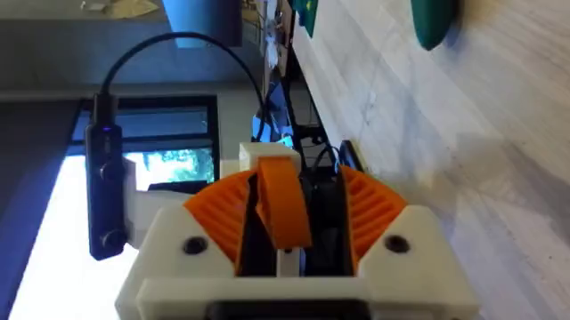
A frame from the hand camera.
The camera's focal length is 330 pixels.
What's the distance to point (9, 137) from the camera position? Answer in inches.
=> 104.7 in
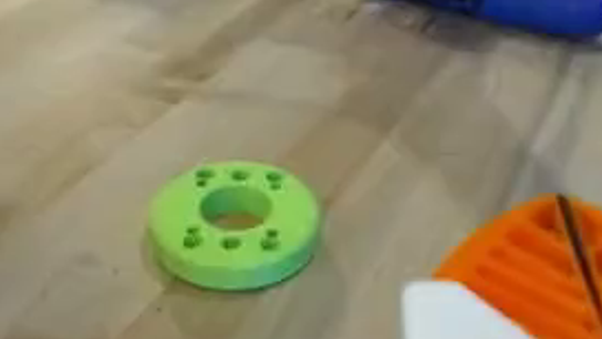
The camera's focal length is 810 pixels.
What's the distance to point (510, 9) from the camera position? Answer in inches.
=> 25.3 in
